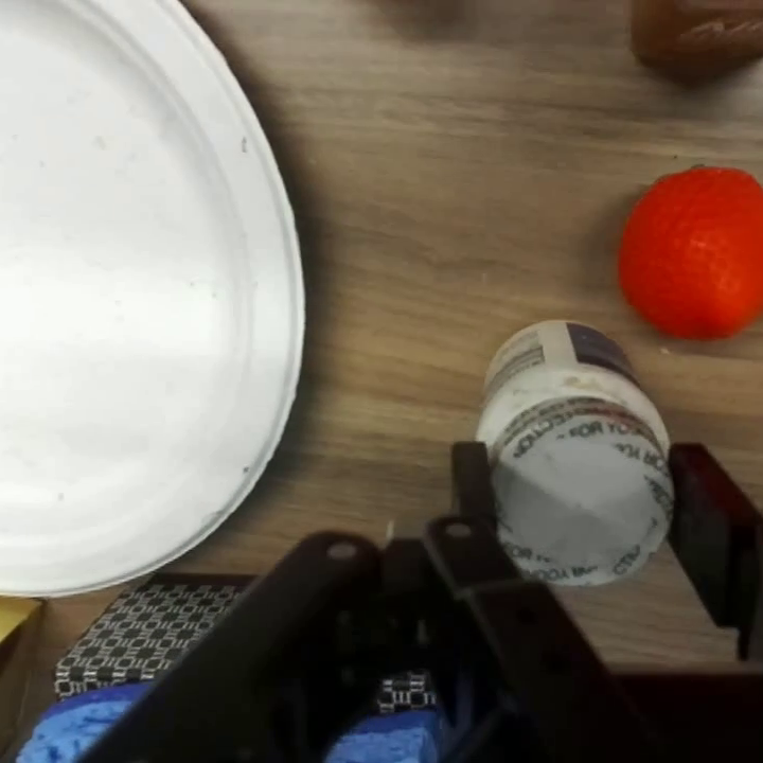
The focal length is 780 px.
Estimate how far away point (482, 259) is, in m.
0.24
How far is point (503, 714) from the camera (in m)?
0.09
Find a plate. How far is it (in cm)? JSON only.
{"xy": [3, 297], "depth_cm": 25.6}
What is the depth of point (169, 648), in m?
0.23
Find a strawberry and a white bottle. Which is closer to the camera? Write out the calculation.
Strawberry: pixel (705, 254), depth ≈ 18.9 cm
White bottle: pixel (573, 418), depth ≈ 16.0 cm
Compare the depths: 16.0 < 18.9
Closer: white bottle
